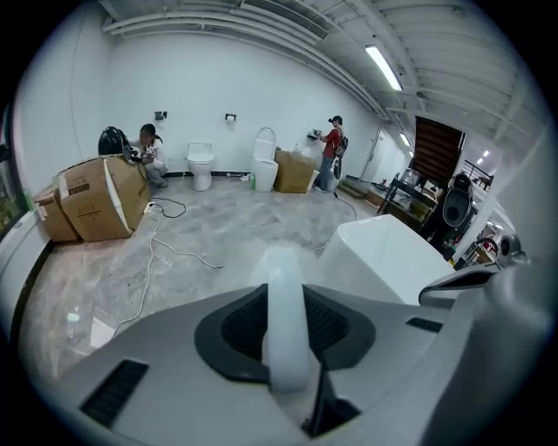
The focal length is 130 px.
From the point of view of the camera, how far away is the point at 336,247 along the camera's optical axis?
410mm

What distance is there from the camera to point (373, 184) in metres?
4.69

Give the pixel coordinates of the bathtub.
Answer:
(393, 252)

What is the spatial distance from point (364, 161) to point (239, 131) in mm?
3988

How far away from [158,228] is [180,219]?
222 millimetres

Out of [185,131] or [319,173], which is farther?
[319,173]

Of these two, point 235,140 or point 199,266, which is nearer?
point 199,266

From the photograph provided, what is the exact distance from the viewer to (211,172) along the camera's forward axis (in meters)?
2.13

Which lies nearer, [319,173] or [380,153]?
[319,173]

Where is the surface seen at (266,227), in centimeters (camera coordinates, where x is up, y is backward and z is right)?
(-5.9, -127.3, -13.3)

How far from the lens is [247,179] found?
228.3 centimetres

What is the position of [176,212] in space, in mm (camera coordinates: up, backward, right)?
(99, -1144, -1060)

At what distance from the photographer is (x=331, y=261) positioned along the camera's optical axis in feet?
1.40

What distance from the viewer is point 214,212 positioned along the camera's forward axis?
129.6cm

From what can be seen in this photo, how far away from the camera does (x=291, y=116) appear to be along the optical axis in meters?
2.09

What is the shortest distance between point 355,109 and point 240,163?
3184 millimetres

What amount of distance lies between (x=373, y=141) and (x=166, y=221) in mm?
5427

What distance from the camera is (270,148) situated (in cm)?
204.5

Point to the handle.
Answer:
[287, 324]
